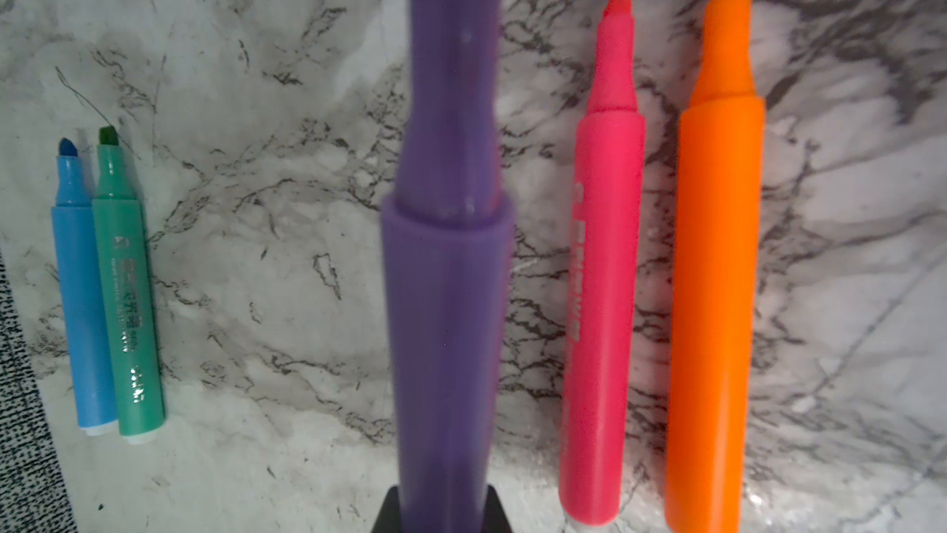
What lateral offset separates the orange pen @ [724, 117] from the gripper's fingertips? Report lengths in centimeters. Answer in a sentence.
=> In the left-right direction, the orange pen @ [724, 117] is displaced from the claw by 5.8 cm to the right.
wrist camera: gripper needs up or down to point at the pink pen @ [611, 129]? Answer in a sentence.
=> Seen from the hand camera, aiming at the pink pen @ [611, 129] calls for a shift up.
quick check: the pink pen @ [611, 129] left or right of the tool tip
Answer in a sentence.
=> The pink pen @ [611, 129] lies to the gripper's right.
up or down in the cam view to aim at the orange pen @ [724, 117]
Answer in a sentence.
=> In this camera frame, the fingers aim at the orange pen @ [724, 117] once they move up.
how far do I still have to push forward to be even with the pink pen @ [611, 129]
Report lengths in centimeters. Answer in a sentence.
=> Along where the gripper points, the separation between its tips and the pink pen @ [611, 129] is 2.9 cm.
